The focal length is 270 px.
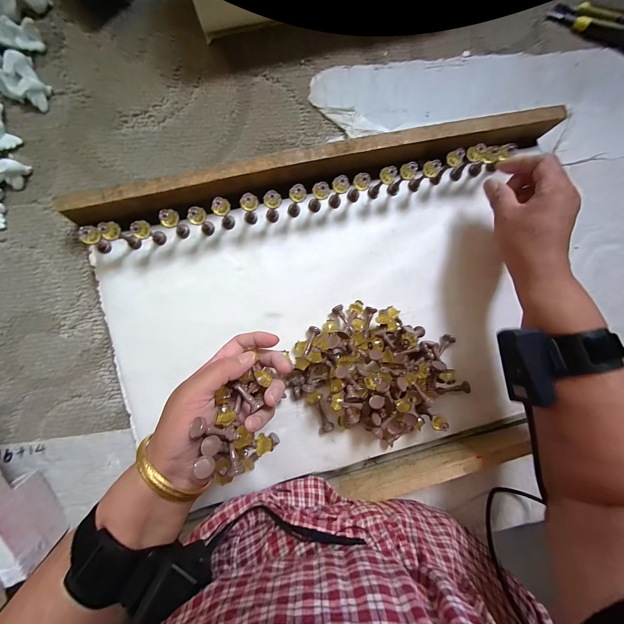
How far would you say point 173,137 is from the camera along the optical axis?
13.02 inches

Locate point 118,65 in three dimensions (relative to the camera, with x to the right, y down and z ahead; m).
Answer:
(-0.234, -0.298, 0.321)

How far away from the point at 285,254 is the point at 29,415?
0.358m

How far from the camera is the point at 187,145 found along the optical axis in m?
0.333

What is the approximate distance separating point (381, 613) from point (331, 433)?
0.201 meters

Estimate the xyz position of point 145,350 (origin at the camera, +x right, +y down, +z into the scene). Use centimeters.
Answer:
(-19.5, 4.5, 31.0)

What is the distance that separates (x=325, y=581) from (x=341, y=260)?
0.291 meters

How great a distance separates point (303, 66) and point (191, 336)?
0.374 meters

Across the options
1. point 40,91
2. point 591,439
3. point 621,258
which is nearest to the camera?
point 591,439

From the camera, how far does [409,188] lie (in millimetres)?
348

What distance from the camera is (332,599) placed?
0.145 meters

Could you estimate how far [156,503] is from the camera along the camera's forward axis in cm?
20.5

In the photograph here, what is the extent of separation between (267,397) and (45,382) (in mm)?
286

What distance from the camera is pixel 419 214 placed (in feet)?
1.149

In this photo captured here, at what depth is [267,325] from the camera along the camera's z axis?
0.325 meters

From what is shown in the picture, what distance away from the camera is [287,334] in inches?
12.89

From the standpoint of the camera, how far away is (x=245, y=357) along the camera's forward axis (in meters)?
0.235

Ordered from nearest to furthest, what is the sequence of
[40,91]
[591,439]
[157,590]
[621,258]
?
[157,590], [591,439], [40,91], [621,258]

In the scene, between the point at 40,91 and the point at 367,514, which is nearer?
the point at 367,514

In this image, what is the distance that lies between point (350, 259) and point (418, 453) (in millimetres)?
266

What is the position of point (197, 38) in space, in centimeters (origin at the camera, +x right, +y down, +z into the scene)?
(-14.2, -34.1, 33.0)

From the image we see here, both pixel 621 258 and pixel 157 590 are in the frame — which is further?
pixel 621 258
